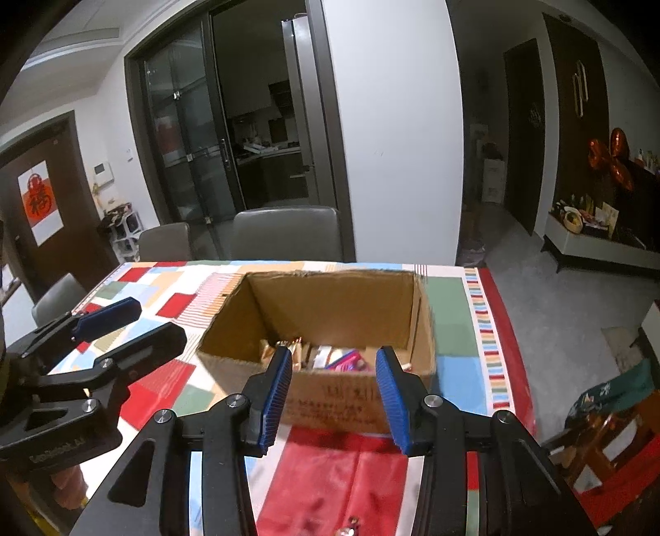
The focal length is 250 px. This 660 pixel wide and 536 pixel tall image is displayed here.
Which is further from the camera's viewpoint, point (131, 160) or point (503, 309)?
point (131, 160)

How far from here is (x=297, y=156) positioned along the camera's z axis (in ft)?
10.108

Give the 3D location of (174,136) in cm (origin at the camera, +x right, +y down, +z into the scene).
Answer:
(-114.5, -106.7, 134.1)

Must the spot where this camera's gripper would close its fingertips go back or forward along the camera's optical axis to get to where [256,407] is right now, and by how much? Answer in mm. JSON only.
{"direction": "back", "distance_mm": 57}

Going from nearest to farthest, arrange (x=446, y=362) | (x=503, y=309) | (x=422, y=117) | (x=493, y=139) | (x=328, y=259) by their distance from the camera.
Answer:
(x=446, y=362), (x=503, y=309), (x=328, y=259), (x=422, y=117), (x=493, y=139)

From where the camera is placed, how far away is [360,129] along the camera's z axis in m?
1.059

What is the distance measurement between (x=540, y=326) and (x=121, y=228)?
3.194m

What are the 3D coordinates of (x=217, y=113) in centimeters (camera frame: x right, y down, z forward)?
(-71.1, -105.0, 118.4)

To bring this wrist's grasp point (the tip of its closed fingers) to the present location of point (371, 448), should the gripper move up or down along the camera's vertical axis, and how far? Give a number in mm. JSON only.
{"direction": "down", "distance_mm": 167}

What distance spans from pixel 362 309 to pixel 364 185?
1.053 meters

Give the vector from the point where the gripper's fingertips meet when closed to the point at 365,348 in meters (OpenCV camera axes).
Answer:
(0.048, 0.062, 0.254)

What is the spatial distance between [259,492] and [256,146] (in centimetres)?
386.4

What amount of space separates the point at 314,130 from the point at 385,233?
72.7cm

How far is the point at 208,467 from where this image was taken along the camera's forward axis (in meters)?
0.046

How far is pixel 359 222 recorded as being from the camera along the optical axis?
137.2cm

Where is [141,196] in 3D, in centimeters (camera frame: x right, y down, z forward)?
(-159.0, -72.7, 157.6)

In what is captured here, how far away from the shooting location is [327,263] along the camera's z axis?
619 millimetres

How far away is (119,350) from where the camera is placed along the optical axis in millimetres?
81

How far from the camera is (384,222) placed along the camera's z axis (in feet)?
4.373

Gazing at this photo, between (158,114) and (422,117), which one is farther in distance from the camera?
(158,114)

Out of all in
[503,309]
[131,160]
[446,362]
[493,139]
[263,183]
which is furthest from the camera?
[263,183]

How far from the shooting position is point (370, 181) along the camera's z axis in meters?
1.212

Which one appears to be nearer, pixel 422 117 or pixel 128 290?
pixel 128 290

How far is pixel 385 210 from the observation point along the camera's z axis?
1292 mm

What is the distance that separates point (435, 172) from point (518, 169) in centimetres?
207.1

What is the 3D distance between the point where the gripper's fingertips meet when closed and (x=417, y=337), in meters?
0.195

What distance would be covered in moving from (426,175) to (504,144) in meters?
2.444
